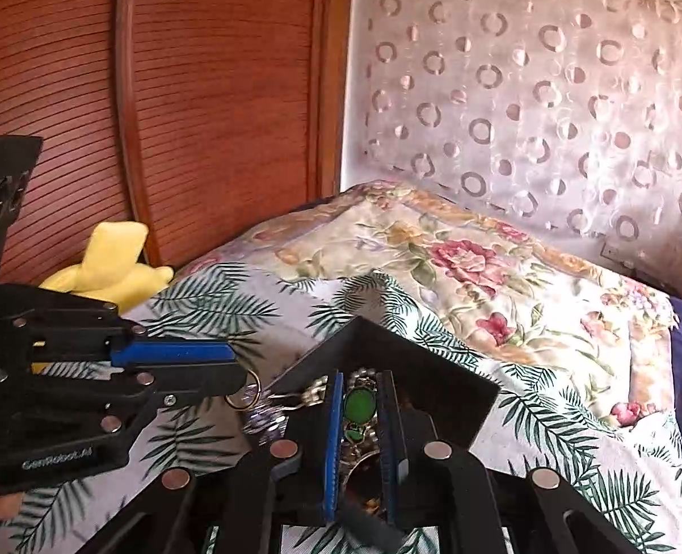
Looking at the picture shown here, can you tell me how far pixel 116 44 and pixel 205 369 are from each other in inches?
33.03

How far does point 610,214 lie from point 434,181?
1061mm

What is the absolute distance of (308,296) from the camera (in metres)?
0.392

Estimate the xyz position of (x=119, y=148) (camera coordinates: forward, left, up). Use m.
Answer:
(0.696, 0.550, 0.323)

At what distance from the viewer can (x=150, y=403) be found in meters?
0.109

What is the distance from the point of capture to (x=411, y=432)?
0.280 ft

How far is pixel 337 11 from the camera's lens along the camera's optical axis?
1.605 m

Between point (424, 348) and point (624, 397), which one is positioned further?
point (624, 397)

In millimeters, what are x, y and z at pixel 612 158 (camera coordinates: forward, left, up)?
(1309, -1370, 636)

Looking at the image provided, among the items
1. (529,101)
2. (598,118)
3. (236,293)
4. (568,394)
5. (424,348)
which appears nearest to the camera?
(424,348)

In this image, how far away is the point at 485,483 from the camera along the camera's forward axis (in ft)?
0.202

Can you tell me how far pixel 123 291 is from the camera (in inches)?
22.40

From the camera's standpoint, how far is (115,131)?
667mm

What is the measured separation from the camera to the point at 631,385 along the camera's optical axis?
58.0cm

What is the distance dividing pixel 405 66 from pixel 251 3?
126.5cm

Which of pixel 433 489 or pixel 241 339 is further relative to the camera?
pixel 241 339

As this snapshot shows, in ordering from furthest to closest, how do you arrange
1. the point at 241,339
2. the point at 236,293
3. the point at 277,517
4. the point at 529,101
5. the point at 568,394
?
the point at 529,101 > the point at 568,394 > the point at 236,293 > the point at 241,339 > the point at 277,517

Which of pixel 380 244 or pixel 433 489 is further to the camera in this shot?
pixel 380 244

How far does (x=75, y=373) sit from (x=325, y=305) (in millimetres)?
290

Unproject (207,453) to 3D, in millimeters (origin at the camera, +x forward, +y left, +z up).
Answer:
(227, 103, -132)

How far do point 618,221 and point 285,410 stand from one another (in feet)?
6.503

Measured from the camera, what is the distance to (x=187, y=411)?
0.845 ft

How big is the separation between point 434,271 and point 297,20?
3.051 ft
